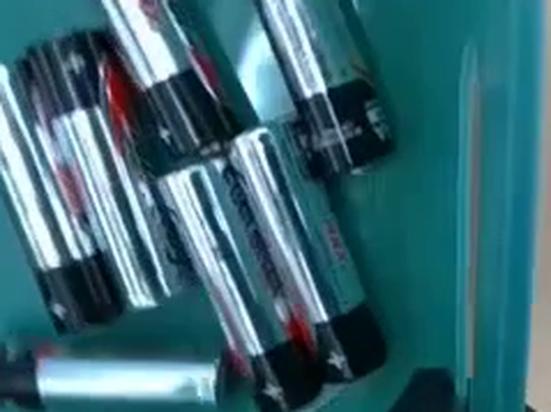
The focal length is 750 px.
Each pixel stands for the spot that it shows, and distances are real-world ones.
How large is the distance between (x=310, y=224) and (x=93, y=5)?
5.2 centimetres

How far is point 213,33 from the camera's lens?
0.133 m

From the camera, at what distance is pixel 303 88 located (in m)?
0.125

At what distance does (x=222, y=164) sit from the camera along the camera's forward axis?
0.421 feet

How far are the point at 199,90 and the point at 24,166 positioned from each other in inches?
1.36

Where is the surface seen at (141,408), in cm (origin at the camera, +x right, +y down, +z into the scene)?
(-2.4, 3.8, 14.0)

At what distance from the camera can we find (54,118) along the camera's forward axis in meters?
0.135

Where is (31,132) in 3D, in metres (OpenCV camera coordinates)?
(-0.041, -0.012, 0.138)

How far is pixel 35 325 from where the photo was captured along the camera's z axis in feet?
0.492

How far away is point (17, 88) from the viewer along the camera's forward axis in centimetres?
13.8

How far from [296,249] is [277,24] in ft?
0.120

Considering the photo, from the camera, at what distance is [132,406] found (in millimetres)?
139

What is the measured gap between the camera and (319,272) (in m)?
0.128

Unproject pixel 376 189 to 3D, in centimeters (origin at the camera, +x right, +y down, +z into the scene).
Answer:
(1.8, -0.3, 13.1)

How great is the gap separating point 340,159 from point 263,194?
1.4 cm

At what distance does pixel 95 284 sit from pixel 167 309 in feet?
0.044

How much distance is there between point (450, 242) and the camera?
130mm

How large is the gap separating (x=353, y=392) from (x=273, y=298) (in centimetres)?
2.6
